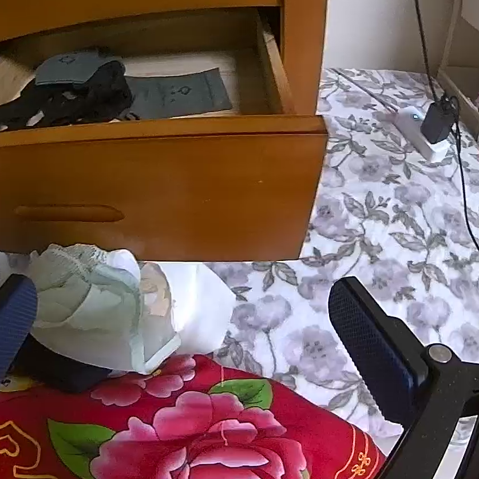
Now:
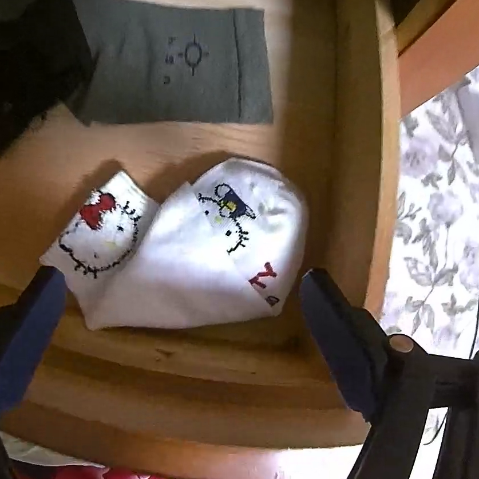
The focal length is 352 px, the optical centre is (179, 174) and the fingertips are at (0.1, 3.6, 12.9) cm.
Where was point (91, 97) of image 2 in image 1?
[132, 113]
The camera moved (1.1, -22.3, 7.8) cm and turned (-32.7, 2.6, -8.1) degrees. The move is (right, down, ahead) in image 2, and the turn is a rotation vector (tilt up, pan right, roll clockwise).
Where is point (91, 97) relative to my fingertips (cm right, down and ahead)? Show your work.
Match in image 1: (132, 113)
Lens distortion: small
Without the rotation = (132, 113) rotated by (32.7, -2.6, 8.1) degrees = (126, -161)
Parallax in y = -161 - 97 = -258 px
Pixels from centre = -161 - 174 = -335 px
Depth = (focal length * move down - pixels from centre * move ahead) / parallax = (352 * (-22.3) - (-335) * 7.8) / (-258) = (-7849.6 - (-2613)) / (-258) = -5236.6 / (-258) = 20.3 cm
Right of the camera: about -5.3 cm
Down from the camera: about -4.6 cm
From the fingertips = (right, down, depth) - fingertips = (-5.3, -4.6, 20.3) - (0.1, 3.6, 12.9) = (-5.4, -8.2, 7.4) cm
Would the fingertips close on that exact spot? no
